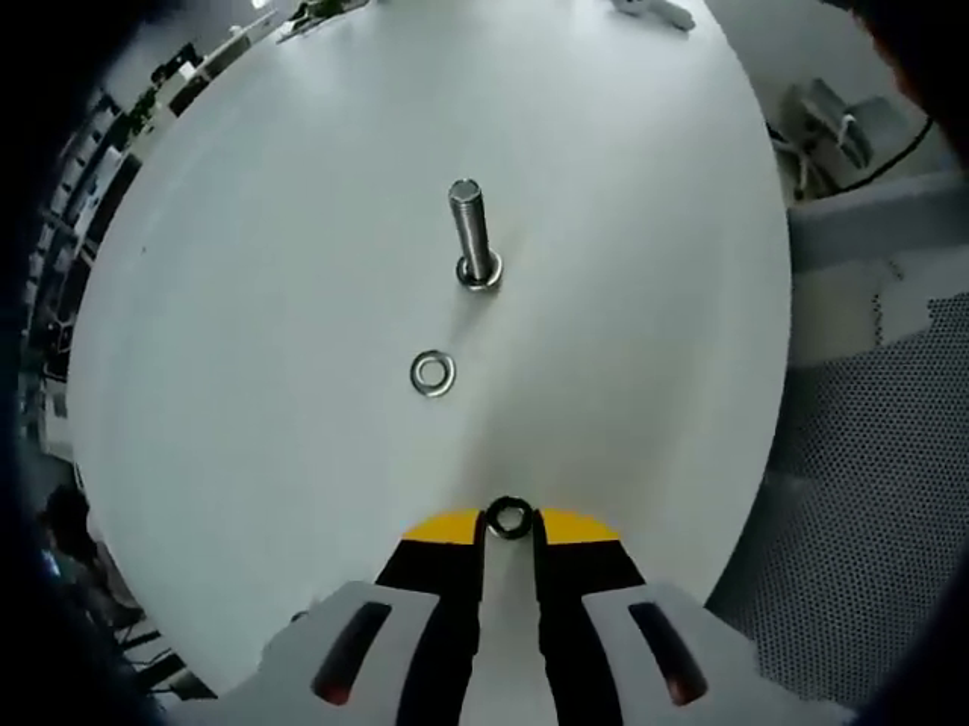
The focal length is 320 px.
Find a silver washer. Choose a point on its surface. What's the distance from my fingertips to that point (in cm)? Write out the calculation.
Where the fingertips would meet: at (497, 493), depth ~ 12.4 cm
Silver washer: at (429, 389), depth ~ 13.3 cm
Ahead = object depth - fingertip depth = 13.3 - 12.4 = 0.9 cm
Right of the fingertips ~ -2.9 cm
Down from the fingertips ~ -4.2 cm
Total distance = sqrt(ahead**2 + right**2 + down**2) = sqrt(0.9**2 + (-2.9)**2 + (-4.2)**2) = 5.2 cm
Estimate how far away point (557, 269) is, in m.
0.140
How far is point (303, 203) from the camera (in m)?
0.153
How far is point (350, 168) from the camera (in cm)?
15.5
